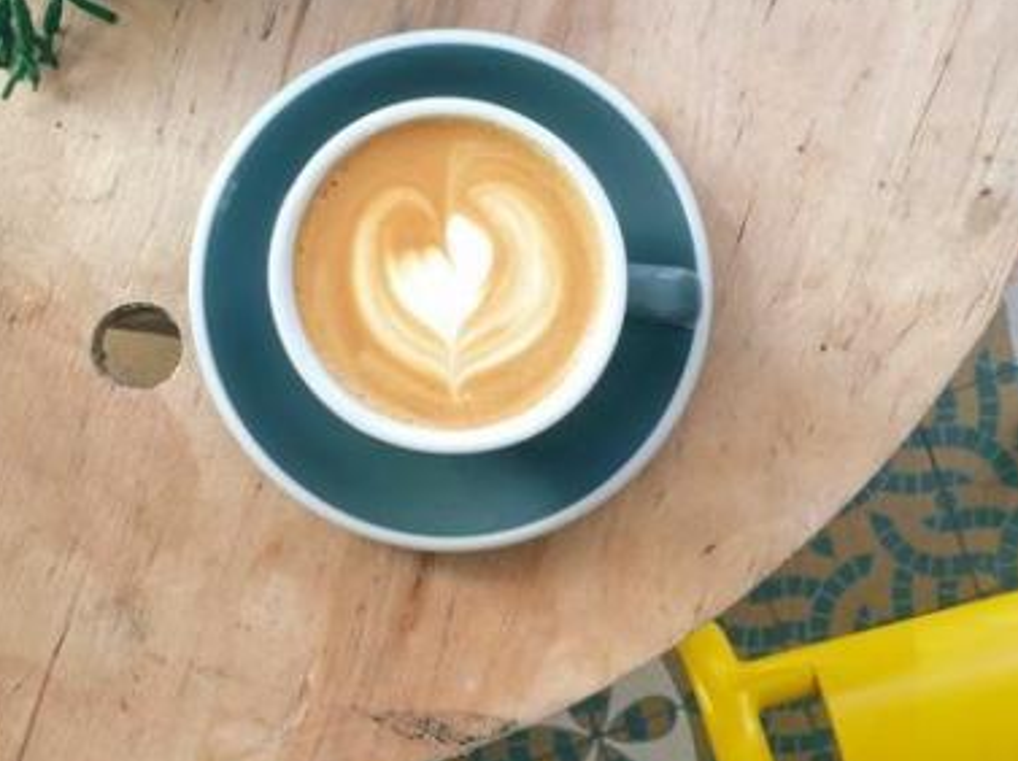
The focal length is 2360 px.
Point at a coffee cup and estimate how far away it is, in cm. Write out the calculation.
Position in the image: (457, 276)
Endpoints: (274, 249), (695, 314)
Size in pixels = sqrt((695 - 274)**2 + (314 - 249)**2) = 426 px
Physical size ~ 11.7 cm
Depth = focal length * physical size / size in pixels = 2360 * 11.7 / 426 = 64.8 cm
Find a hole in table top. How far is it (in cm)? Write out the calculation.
Position in the image: (136, 346)
Endpoints: (93, 341), (182, 349)
Size in pixels = sqrt((182 - 93)**2 + (349 - 341)**2) = 89 px
Physical size ~ 2.6 cm
Depth = focal length * physical size / size in pixels = 2360 * 2.6 / 89 = 68.9 cm
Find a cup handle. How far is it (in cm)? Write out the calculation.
Position in the image: (665, 295)
Endpoints: (630, 284), (700, 306)
Size in pixels = sqrt((700 - 630)**2 + (306 - 284)**2) = 73 px
Physical size ~ 2.0 cm
Depth = focal length * physical size / size in pixels = 2360 * 2.0 / 73 = 64.7 cm
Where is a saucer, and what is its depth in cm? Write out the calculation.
Position in the image: (400, 473)
Endpoints: (444, 31), (444, 549)
Size in pixels = 549 - 31 = 518 px
Physical size ~ 14.6 cm
Depth = focal length * physical size / size in pixels = 2360 * 14.6 / 518 = 66.5 cm
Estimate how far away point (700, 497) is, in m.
0.679
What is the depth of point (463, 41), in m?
0.662
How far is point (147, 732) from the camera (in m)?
0.669
